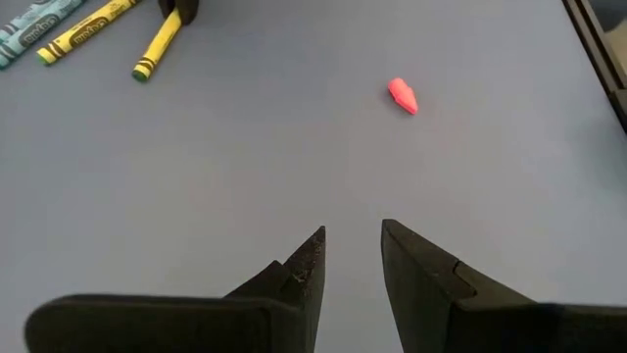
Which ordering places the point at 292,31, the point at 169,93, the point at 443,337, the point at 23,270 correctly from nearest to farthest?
the point at 443,337
the point at 23,270
the point at 169,93
the point at 292,31

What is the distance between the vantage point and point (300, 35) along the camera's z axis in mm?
222

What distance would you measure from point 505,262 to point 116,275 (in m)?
0.21

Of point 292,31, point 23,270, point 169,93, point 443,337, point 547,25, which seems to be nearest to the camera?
point 443,337

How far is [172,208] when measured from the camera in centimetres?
17.3

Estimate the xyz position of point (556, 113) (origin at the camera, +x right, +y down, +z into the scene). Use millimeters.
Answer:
(169, -47, 220)

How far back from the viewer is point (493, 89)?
222 millimetres

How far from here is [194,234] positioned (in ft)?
0.56

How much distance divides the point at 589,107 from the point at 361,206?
187 mm

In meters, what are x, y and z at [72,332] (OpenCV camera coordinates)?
(-0.027, 0.017, 0.035)

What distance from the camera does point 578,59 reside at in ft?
0.79

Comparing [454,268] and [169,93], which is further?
[169,93]

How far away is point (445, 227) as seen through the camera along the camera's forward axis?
0.601ft

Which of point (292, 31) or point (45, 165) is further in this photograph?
point (292, 31)

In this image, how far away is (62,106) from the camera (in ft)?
0.62

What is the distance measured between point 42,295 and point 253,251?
10.3cm

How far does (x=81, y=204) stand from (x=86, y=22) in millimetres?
120

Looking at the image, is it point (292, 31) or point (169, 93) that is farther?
point (292, 31)

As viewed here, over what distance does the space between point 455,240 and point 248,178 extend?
0.406 feet

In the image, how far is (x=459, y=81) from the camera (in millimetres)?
221

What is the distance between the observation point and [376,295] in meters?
0.17

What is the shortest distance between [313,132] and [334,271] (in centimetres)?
8.3

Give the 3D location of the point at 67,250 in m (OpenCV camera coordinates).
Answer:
(-0.128, 0.036, 0.161)
